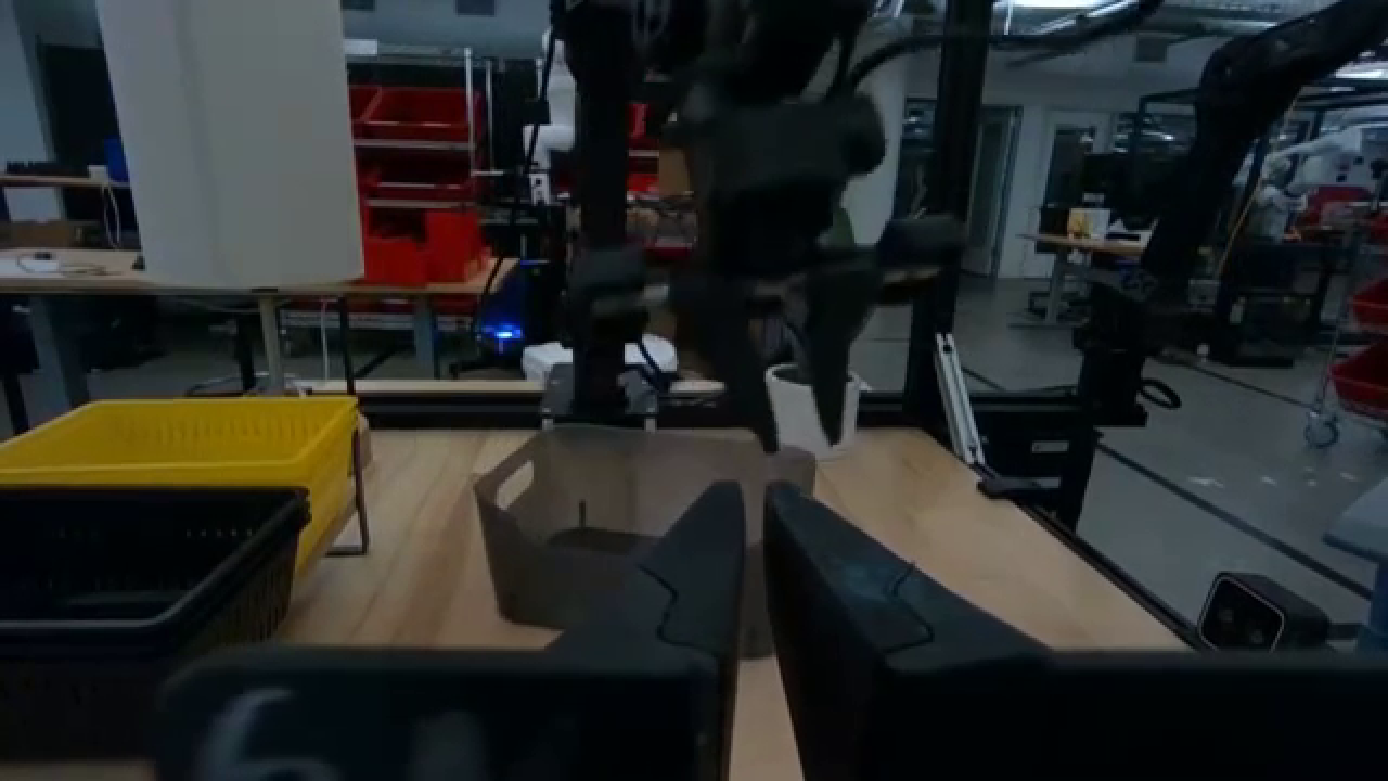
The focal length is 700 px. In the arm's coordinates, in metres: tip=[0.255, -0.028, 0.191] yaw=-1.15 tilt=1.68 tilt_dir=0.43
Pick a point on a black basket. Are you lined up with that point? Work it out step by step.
Black basket: pixel (146, 571)
Spot straight below the gripper: below the image
Gap right in the image: about -0.286 m
Gap up in the image: about 0.218 m
Image right, in the arm's axes = (cos(yaw), sin(yaw)) = (cos(-1.15), sin(-1.15)) = (0.408, -0.913)
Image up, in the arm's axes = (-sin(yaw), cos(yaw)) = (0.913, 0.408)
Move = gap right * image right + gap up * image up = -0.286 * (0.408, -0.913) + 0.218 * (0.913, 0.408) = (0.082, 0.350) m
Target = tip + move = (0.255, -0.028) + (0.082, 0.350) = (0.337, 0.322) m
Length of the move = sqrt(0.082^2 + 0.350^2) = 0.359 m
Lined up (within 0.02 m)? 0.359 >= 0.02, so no
